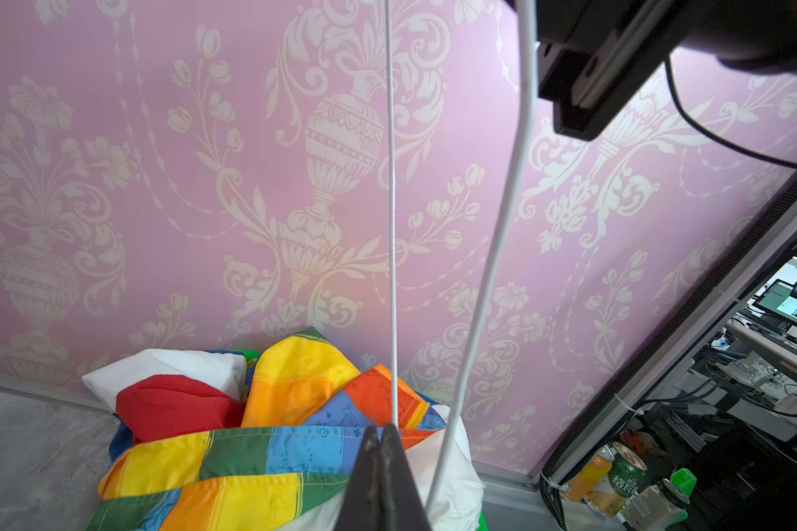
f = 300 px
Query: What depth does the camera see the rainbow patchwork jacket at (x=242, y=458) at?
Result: The distance from the camera to the rainbow patchwork jacket at (x=242, y=458) is 232 millimeters.
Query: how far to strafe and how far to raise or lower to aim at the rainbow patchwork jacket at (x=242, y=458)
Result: You point straight at the rainbow patchwork jacket at (x=242, y=458) after moving 106 millimeters left and 140 millimeters down.
